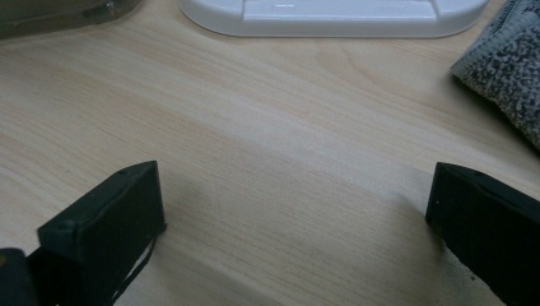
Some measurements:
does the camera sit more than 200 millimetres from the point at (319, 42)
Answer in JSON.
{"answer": false}
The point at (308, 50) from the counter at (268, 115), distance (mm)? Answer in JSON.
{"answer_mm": 44}
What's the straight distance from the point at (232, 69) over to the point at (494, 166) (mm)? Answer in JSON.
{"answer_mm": 117}
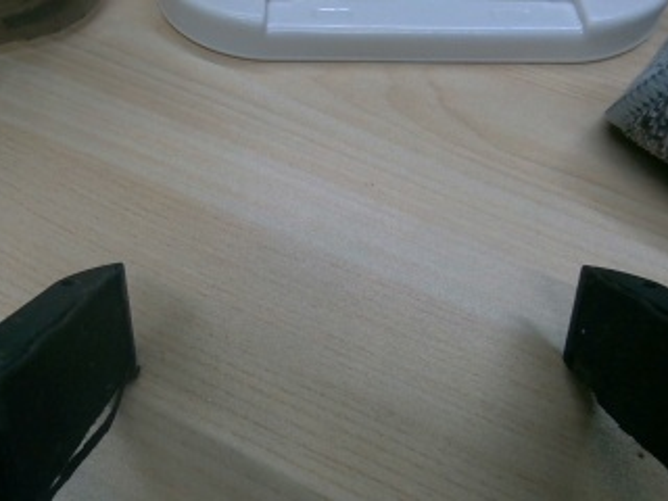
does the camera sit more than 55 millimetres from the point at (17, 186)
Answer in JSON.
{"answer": true}
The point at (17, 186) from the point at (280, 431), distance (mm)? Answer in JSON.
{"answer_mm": 93}
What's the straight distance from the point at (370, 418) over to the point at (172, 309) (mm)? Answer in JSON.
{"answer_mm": 50}
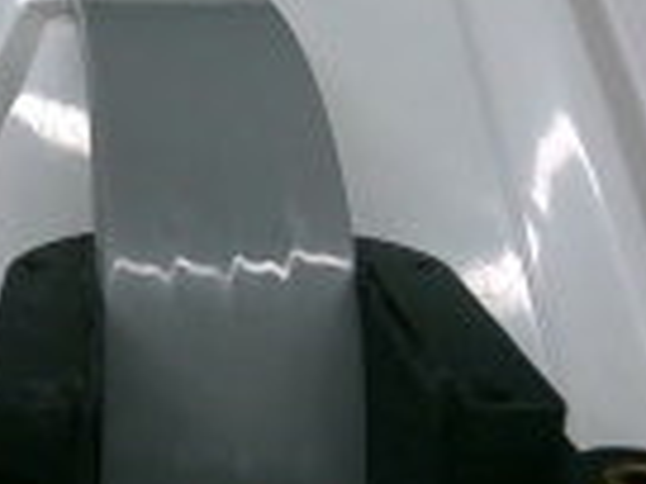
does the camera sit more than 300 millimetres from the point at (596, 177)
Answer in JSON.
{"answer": false}
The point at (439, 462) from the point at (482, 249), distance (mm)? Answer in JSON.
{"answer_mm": 63}
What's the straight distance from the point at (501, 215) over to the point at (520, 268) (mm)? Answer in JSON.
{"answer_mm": 9}
